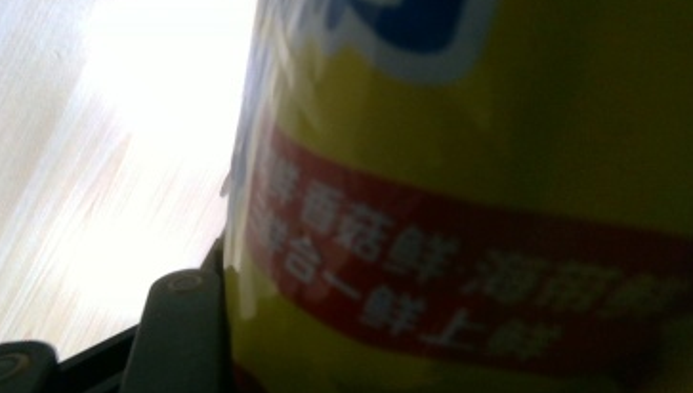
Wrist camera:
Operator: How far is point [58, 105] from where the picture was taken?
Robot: approx. 18.9 centimetres
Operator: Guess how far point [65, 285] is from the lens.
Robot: approx. 26.1 centimetres
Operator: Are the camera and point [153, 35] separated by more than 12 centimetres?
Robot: yep
